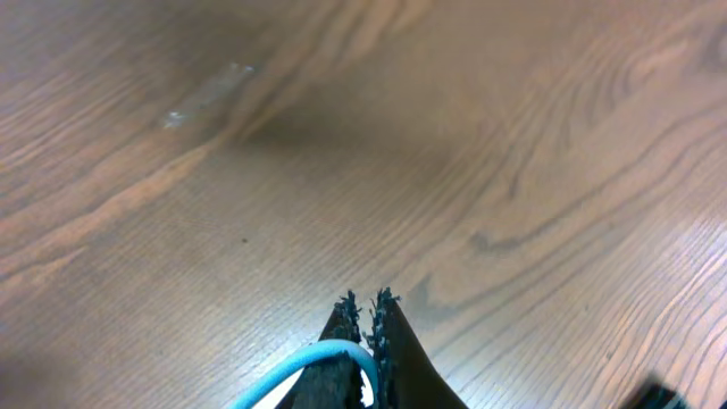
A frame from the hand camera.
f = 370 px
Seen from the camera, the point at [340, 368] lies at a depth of 7 cm.
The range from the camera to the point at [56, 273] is 27 cm.
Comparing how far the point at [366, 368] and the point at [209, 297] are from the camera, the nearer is the point at [366, 368].
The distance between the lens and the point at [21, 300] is 26 cm.
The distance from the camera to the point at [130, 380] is 27 cm.
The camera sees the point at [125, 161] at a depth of 28 cm.
